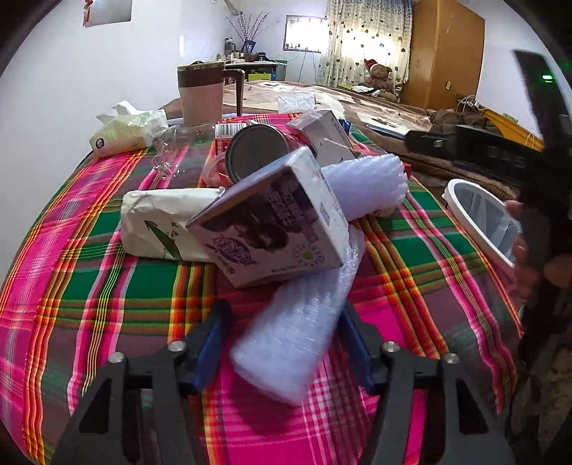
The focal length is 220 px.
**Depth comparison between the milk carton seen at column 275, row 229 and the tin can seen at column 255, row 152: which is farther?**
the tin can

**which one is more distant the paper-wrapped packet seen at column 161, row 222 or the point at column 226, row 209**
the paper-wrapped packet seen at column 161, row 222

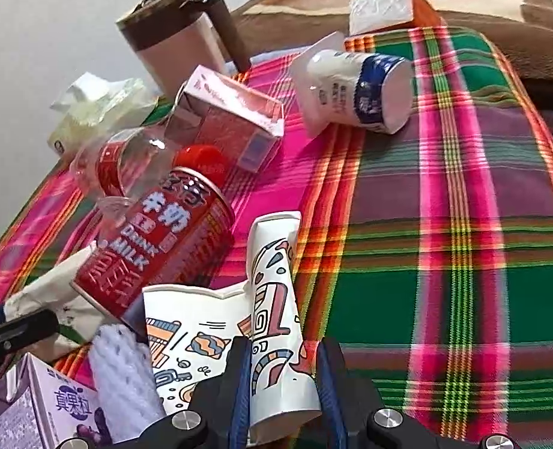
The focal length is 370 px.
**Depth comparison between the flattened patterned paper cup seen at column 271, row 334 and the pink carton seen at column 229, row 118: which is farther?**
the pink carton

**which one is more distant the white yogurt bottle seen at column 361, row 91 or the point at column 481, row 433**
the white yogurt bottle seen at column 361, row 91

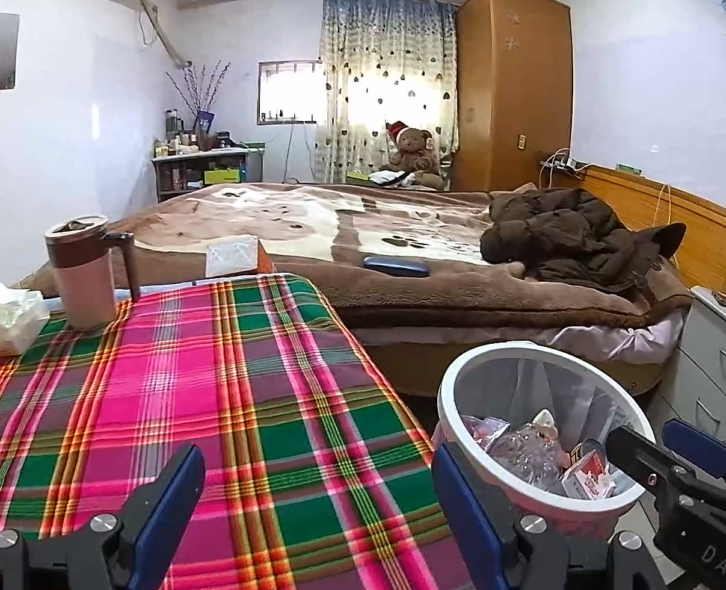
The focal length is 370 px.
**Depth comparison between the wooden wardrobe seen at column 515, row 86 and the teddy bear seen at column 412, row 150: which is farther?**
the teddy bear

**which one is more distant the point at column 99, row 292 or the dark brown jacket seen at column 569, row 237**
the dark brown jacket seen at column 569, row 237

